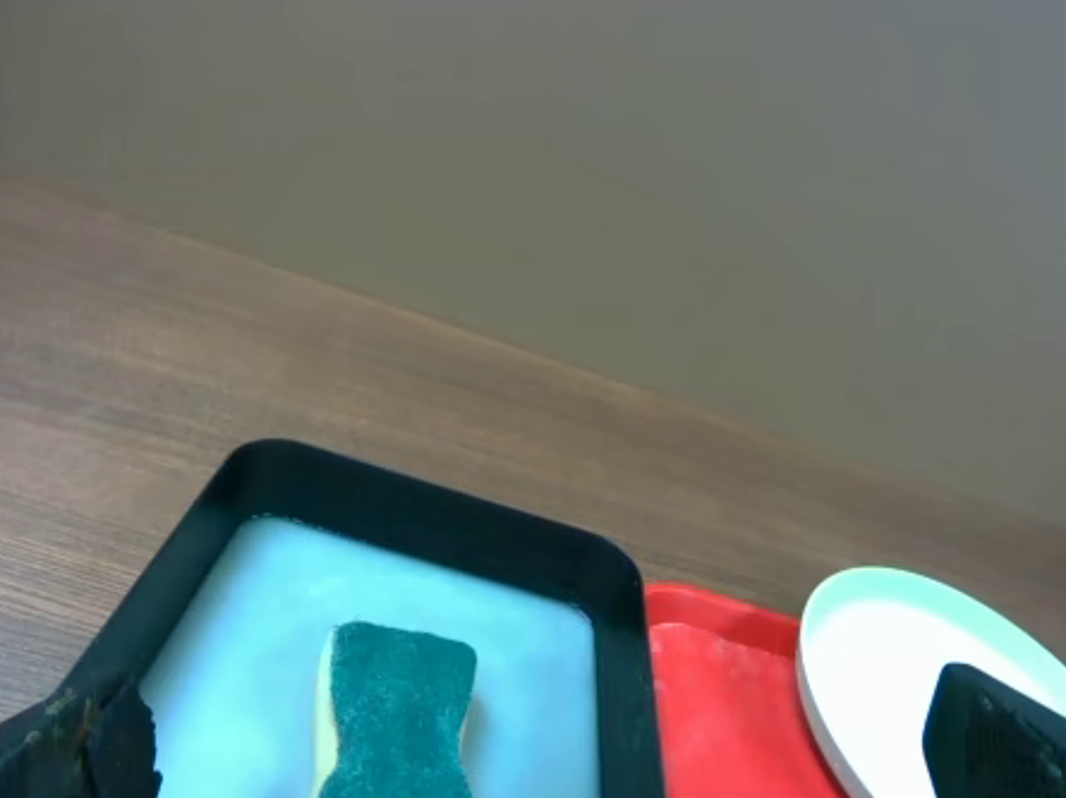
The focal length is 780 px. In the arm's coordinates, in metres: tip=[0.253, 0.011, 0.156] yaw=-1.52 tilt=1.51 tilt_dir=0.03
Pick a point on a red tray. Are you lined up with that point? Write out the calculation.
Red tray: pixel (719, 720)
Spot straight below the gripper: below the image
Offset right in the image ≈ 0.145 m
Offset up in the image ≈ 0.171 m
Image right, in the arm's axes = (cos(yaw), sin(yaw)) = (cos(-1.52), sin(-1.52)) = (0.051, -0.999)
Image up, in the arm's axes = (-sin(yaw), cos(yaw)) = (0.999, 0.051)
Move = offset right × image right + offset up × image up = 0.145 × (0.051, -0.999) + 0.171 × (0.999, 0.051) = (0.178, -0.136) m
Target = tip + move = (0.253, 0.011) + (0.178, -0.136) = (0.431, -0.125) m
Length of the move = √(0.178² + (-0.136)²) = 0.224 m
Lined up (within 0.02 m)? 0.224 ≥ 0.02, so no
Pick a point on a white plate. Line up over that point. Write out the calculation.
White plate: pixel (899, 696)
Spot straight below the gripper: below the image
Offset right in the image ≈ 0.246 m
Offset up in the image ≈ 0.205 m
Image right, in the arm's axes = (cos(yaw), sin(yaw)) = (cos(-1.52), sin(-1.52)) = (0.051, -0.999)
Image up, in the arm's axes = (-sin(yaw), cos(yaw)) = (0.999, 0.051)
Move = offset right × image right + offset up × image up = 0.246 × (0.051, -0.999) + 0.205 × (0.999, 0.051) = (0.217, -0.235) m
Target = tip + move = (0.253, 0.011) + (0.217, -0.235) = (0.470, -0.224) m
Length of the move = √(0.217² + (-0.235)²) = 0.320 m
Already lined up (within 0.02 m)? 0.320 ≥ 0.02, so no
